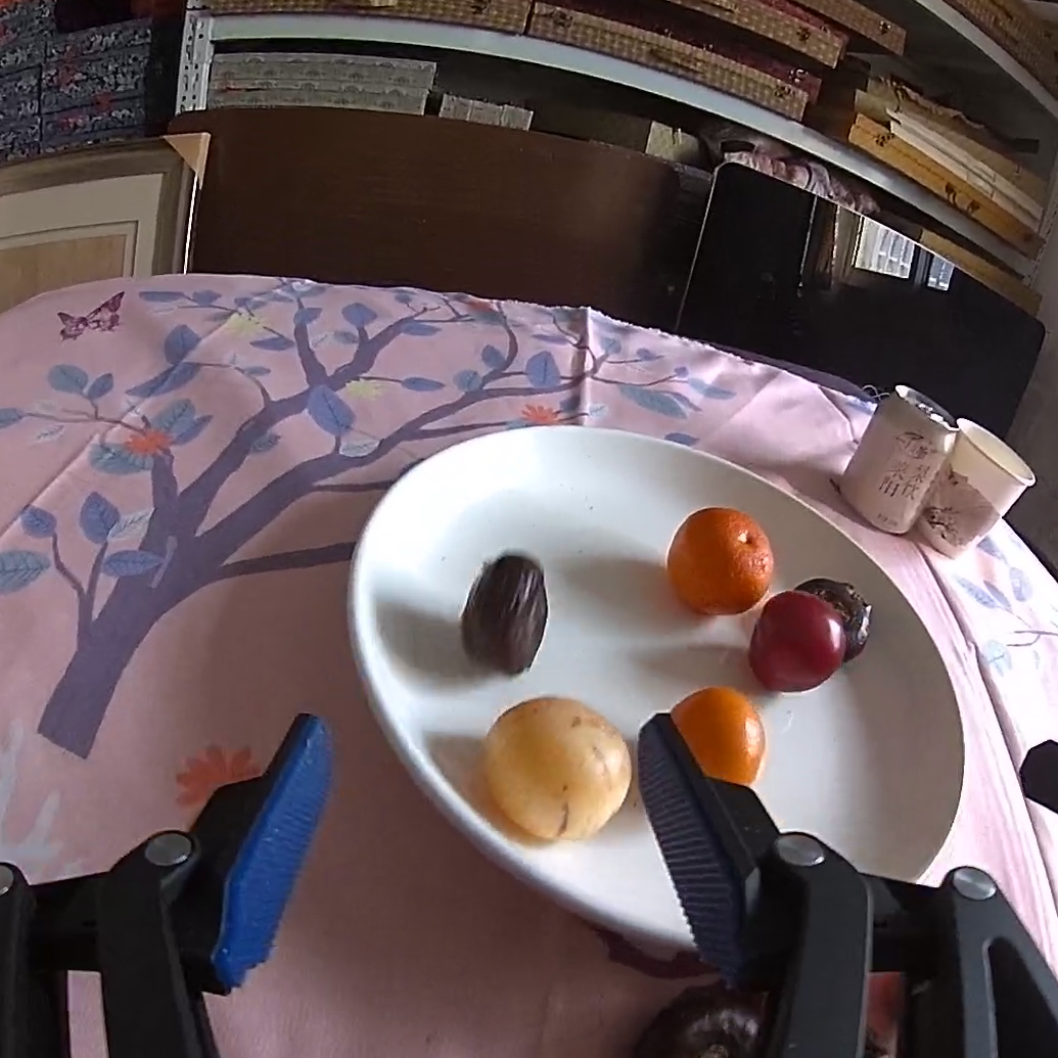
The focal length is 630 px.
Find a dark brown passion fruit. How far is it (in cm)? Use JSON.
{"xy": [504, 613], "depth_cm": 20.3}
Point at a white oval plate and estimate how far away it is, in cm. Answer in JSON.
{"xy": [594, 483], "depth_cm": 30.9}
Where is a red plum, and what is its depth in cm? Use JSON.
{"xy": [795, 641], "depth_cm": 21.8}
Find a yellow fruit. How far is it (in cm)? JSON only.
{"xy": [558, 769], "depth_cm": 15.8}
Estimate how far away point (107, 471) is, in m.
0.269
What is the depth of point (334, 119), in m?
0.824
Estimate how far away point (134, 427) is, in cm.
30.0
